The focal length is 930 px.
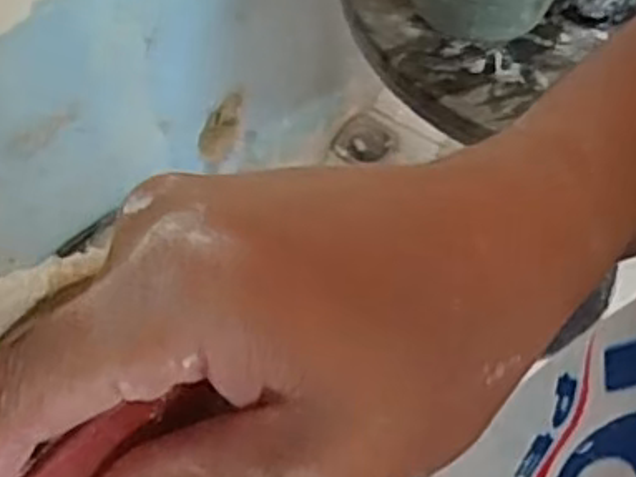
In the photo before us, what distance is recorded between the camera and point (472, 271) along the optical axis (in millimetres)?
196

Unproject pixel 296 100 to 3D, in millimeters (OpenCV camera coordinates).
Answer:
(-35, -233, 1535)

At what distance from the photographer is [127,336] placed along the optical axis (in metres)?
0.178

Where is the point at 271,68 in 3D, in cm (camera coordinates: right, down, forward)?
(-7.0, -26.1, 140.2)

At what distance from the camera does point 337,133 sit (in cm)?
183.3

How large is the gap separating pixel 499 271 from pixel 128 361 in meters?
0.079

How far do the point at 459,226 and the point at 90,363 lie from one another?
0.263 ft

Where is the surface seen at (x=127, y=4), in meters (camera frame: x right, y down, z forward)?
(-0.221, -0.274, 1.070)

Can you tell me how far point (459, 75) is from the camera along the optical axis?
3.163 ft

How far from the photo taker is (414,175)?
216 mm

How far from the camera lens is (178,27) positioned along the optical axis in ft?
3.899

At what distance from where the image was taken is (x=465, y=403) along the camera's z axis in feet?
0.655

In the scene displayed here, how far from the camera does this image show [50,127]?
3.558ft

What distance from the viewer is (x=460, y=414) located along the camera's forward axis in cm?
20.0
